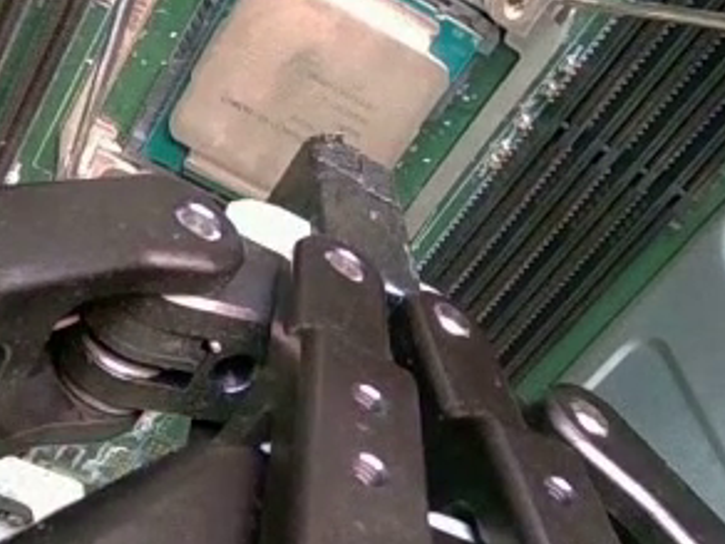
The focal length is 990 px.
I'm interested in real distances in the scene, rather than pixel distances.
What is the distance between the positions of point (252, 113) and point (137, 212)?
0.083 metres

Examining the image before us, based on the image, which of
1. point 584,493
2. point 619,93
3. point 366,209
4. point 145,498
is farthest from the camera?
point 619,93

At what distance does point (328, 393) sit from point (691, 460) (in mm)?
130

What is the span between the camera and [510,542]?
0.091m

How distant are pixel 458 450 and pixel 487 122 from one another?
0.107m

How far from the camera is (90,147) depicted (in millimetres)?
193

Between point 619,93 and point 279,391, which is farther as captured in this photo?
point 619,93

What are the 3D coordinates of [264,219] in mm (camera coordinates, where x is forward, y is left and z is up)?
(133, 13, 7)

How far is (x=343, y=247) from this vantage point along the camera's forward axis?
0.127 meters

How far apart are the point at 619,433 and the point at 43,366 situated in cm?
7.0

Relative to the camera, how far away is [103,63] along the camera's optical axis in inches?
7.26

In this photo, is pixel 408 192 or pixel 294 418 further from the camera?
pixel 408 192

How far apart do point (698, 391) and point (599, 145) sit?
0.173ft

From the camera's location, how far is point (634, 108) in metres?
0.198

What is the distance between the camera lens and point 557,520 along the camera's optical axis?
0.092 metres

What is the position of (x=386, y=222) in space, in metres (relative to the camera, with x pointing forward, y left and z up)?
(0.148, -0.003, 0.007)

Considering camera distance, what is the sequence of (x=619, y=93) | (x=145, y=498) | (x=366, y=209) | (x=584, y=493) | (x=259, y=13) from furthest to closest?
1. (x=619, y=93)
2. (x=259, y=13)
3. (x=366, y=209)
4. (x=584, y=493)
5. (x=145, y=498)

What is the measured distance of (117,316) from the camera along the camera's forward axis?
105 mm

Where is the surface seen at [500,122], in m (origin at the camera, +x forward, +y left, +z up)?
(0.201, -0.027, 0.030)

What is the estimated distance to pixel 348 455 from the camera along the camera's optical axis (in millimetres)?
83

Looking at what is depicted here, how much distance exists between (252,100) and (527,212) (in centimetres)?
6.4

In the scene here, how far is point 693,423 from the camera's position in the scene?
0.660ft
